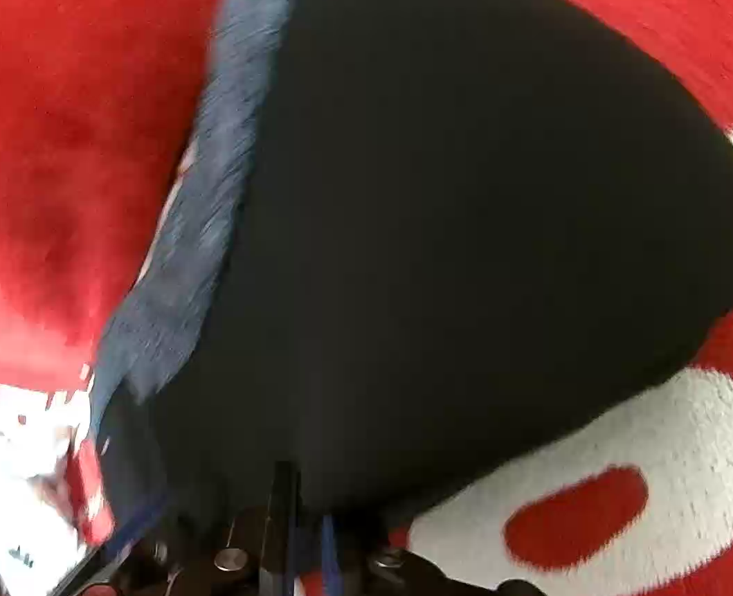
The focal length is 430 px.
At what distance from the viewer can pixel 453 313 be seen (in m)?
0.107

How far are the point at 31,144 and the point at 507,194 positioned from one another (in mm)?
269

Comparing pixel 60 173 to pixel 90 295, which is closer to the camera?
pixel 60 173

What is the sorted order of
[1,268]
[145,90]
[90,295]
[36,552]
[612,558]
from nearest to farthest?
[612,558]
[145,90]
[1,268]
[90,295]
[36,552]

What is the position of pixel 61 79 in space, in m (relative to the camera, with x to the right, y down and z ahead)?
(-0.163, -0.136, 0.173)

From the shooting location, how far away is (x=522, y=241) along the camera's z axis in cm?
9.7

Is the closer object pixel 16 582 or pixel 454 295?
pixel 454 295

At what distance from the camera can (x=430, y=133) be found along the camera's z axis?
0.356 feet

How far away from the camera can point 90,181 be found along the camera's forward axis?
0.242 meters

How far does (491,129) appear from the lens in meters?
0.099

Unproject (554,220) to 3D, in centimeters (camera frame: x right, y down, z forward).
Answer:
(4.5, -2.0, 9.3)

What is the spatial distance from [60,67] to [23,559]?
0.783m

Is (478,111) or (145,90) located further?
(145,90)

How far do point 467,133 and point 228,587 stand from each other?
0.378ft

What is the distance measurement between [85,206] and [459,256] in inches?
11.04

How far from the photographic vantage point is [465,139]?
0.339ft

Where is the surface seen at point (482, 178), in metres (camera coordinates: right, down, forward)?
(0.030, -0.031, 0.102)

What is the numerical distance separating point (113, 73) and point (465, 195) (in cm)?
21.0

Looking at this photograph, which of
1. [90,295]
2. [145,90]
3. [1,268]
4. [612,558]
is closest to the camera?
[612,558]

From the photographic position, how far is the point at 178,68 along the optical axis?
203 mm

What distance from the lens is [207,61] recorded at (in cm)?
20.8

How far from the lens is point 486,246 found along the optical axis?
0.102m

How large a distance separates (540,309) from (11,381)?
679 mm
